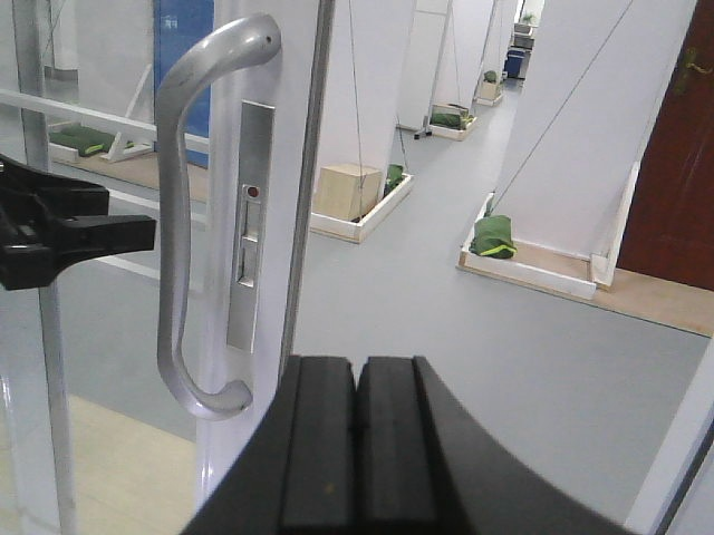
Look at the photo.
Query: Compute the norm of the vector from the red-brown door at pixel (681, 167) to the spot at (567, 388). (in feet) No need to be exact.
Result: 4
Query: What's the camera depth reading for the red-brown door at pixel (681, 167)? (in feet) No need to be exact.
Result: 8
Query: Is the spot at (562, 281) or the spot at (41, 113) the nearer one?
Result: spot at (41, 113)
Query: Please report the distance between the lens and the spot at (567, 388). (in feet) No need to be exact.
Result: 6
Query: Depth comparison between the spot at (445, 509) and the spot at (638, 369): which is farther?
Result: spot at (638, 369)
